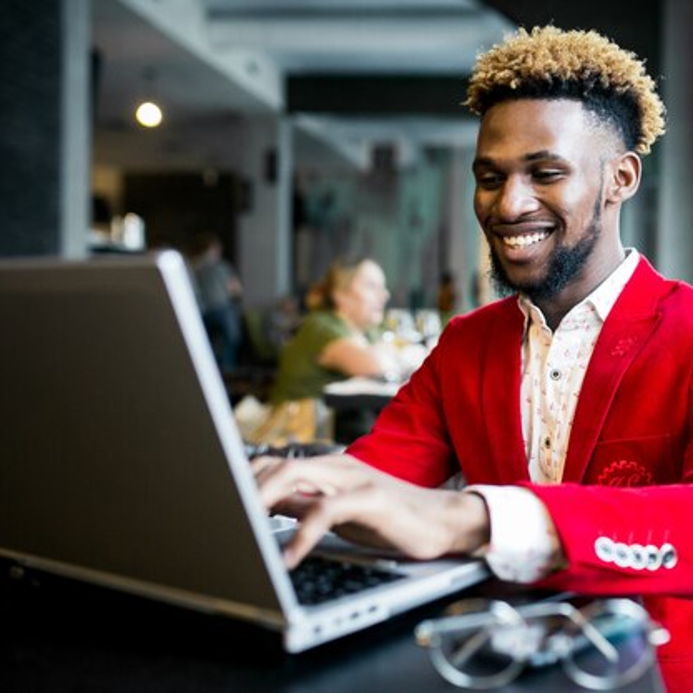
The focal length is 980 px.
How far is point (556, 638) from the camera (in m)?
0.723
